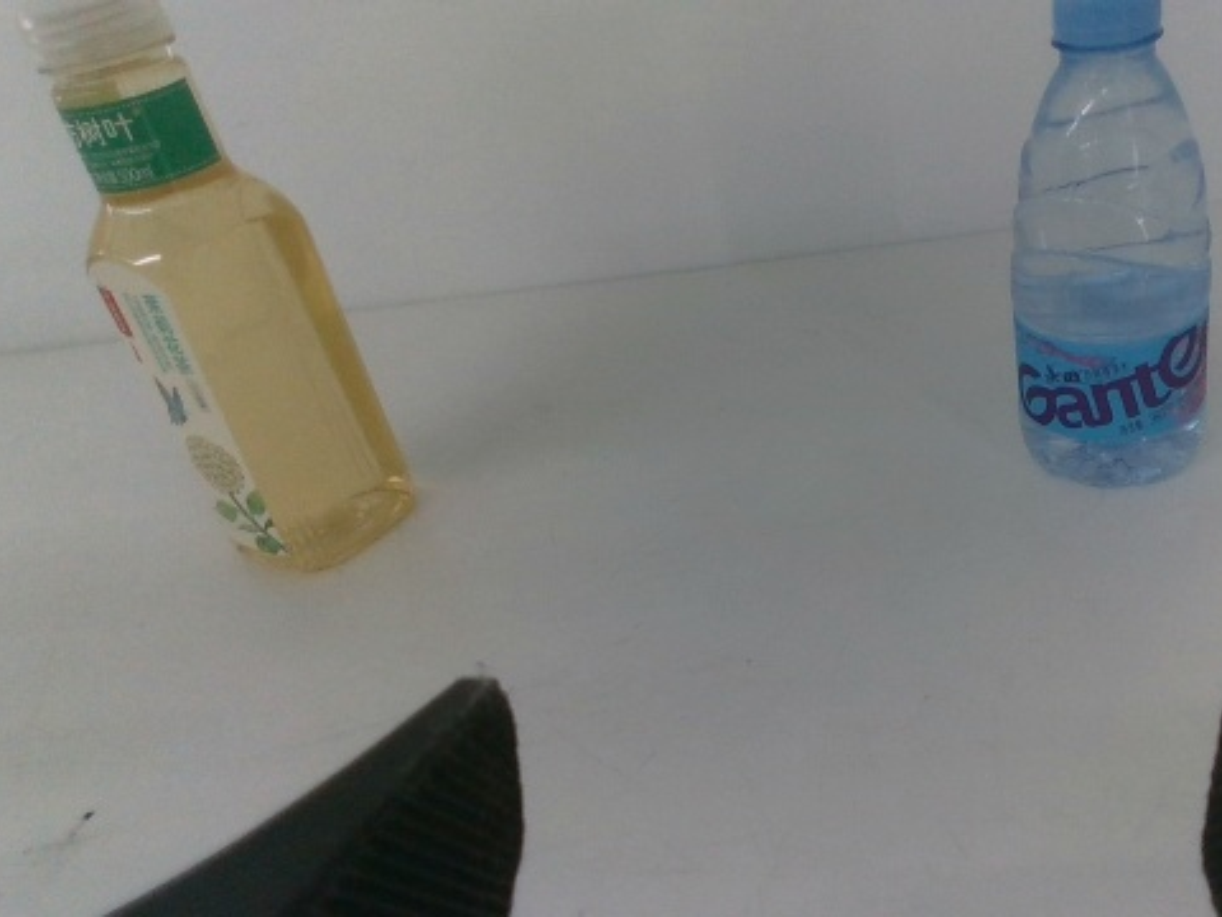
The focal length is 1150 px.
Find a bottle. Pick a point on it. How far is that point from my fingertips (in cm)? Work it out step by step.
Where the fingertips would meet: at (856, 775), depth ~ 11.9 cm
Bottle: at (204, 263), depth ~ 37.3 cm
Ahead = object depth - fingertip depth = 37.3 - 11.9 = 25.4 cm
Right of the fingertips ~ -19.5 cm
Down from the fingertips ~ -9.7 cm
Total distance = sqrt(ahead**2 + right**2 + down**2) = sqrt(25.4**2 + (-19.5)**2 + (-9.7)**2) = 33.5 cm
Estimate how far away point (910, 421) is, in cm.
46.6
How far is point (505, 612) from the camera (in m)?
0.398
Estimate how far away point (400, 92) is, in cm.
58.4
